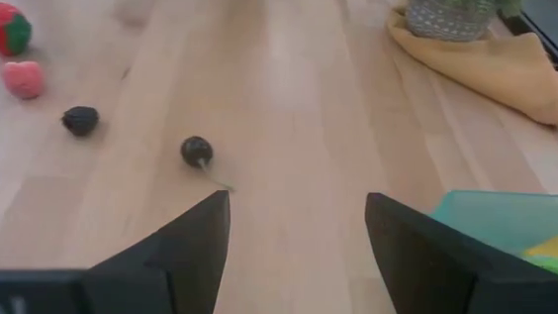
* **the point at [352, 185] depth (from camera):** 10.3 in
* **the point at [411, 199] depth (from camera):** 10.2 in
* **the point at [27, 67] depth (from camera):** 10.5 in
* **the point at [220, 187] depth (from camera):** 9.7 in
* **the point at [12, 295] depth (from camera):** 1.3 in
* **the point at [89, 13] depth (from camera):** 14.6 in
